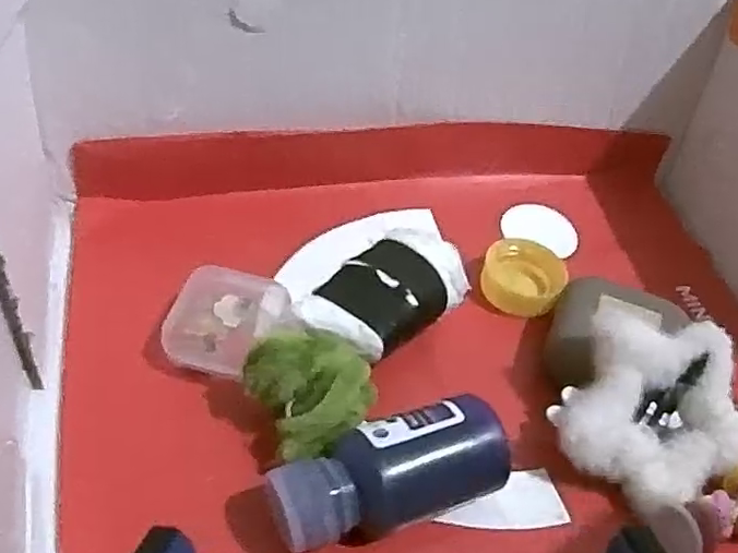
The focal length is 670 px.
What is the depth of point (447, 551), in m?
0.17
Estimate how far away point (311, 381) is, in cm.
17.3
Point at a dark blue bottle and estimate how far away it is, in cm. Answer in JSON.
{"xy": [399, 472], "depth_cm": 15.5}
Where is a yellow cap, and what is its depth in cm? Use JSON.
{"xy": [521, 276], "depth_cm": 23.8}
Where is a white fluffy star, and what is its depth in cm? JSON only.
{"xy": [661, 418], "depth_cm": 19.5}
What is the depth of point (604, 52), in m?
0.25
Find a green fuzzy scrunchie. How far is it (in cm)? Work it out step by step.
Pixel: (311, 385)
Opposite edges: (267, 409), (367, 359)
Span in pixels = √((367 - 267)² + (409 - 359)²) = 112 px
Real span ≈ 3.0 cm
Distance from the camera = focal length · real span / span in pixels = 670 · 3.0 / 112 = 17.9 cm
